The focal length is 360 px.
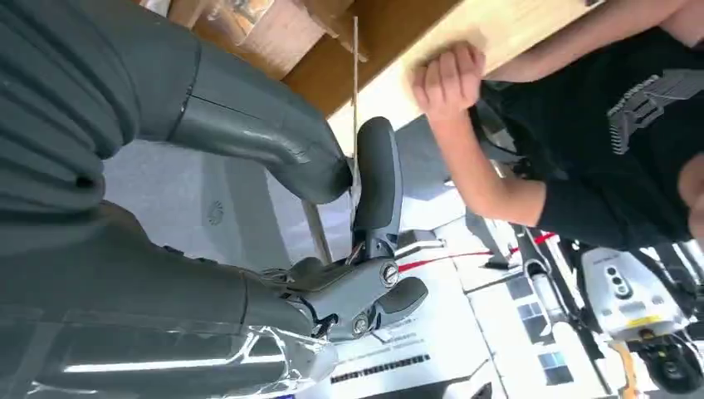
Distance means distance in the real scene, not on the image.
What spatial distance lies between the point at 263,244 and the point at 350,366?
378.0 cm

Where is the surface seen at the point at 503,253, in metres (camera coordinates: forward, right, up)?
(3.280, 1.381, -0.475)

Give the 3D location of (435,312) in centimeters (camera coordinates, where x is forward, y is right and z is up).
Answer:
(480.2, 110.8, -148.4)

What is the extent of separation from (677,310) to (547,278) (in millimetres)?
467

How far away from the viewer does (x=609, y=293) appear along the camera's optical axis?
1.461 m

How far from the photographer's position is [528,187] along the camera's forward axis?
0.662 metres

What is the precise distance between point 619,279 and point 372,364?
366.6 centimetres

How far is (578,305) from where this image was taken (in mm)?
1636

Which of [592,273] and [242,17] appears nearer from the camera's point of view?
[242,17]

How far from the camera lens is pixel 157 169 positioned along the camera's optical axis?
1780mm

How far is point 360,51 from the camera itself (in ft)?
0.829

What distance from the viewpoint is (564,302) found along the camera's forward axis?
5.382ft

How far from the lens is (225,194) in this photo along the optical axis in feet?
4.263

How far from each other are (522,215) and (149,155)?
161.9cm

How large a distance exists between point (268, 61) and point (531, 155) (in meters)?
1.135

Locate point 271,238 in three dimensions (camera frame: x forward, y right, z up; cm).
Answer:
(134.1, -30.4, -13.4)

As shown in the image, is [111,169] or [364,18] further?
[111,169]

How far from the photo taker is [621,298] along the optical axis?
143.0 centimetres

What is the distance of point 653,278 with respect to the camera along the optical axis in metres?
1.387

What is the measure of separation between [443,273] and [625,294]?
11.849 feet
